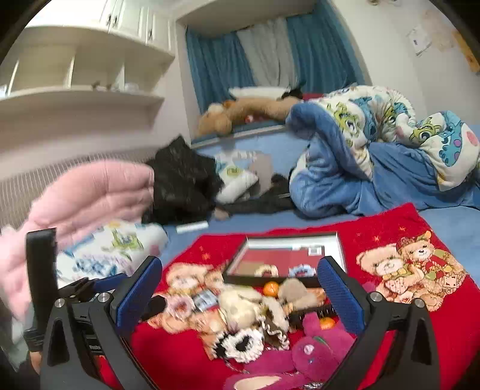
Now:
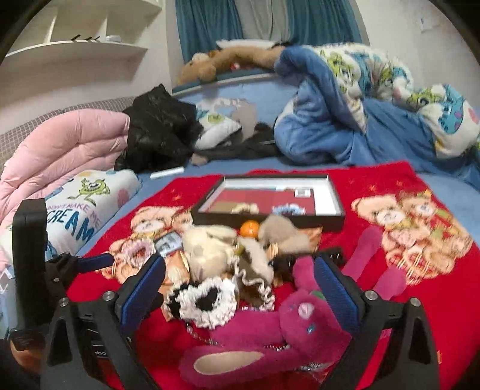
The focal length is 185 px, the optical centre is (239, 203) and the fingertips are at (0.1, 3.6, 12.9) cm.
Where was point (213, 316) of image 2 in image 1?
[247, 354]
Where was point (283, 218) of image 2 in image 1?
[297, 281]
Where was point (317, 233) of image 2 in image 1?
[323, 292]
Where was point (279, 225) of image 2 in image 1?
[294, 288]
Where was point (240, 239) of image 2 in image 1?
[264, 299]
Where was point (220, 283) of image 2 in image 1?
[251, 333]
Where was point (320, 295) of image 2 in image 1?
[319, 339]
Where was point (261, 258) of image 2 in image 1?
[280, 314]
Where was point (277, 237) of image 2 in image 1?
[292, 298]
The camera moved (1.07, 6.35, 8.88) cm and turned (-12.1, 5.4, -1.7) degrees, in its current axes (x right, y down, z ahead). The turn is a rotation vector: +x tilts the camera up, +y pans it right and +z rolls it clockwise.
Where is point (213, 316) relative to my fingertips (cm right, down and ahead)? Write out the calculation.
Same point in image 1: (247, 354)
Lens distortion: too large to triangulate
Depth by eye ~ 15.7 cm
Right of the camera ~ -2.6 cm
Down from the camera ~ 11.1 cm
From the fingertips = (right, down, depth) - fingertips = (-2.6, 11.1, 15.7) - (0.1, 3.6, 12.9) = (-2.7, 7.5, 2.8) cm
Between the fingers? no
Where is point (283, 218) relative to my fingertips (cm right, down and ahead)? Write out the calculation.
Same point in image 1: (297, 281)
Lens distortion: too large to triangulate
Depth by eye ~ 28.5 cm
Right of the camera = (x - centre x) * depth / focal length = (283 - 239) * 28.5 / 185 = 6.8 cm
Down from the camera = (y - centre y) * depth / focal length = (218 - 203) * 28.5 / 185 = 2.3 cm
From the fingertips = (right, down, depth) - fingertips = (6.8, 2.3, 28.5) - (0.1, 3.6, 12.9) = (6.7, -1.3, 15.6) cm
Between the fingers? no
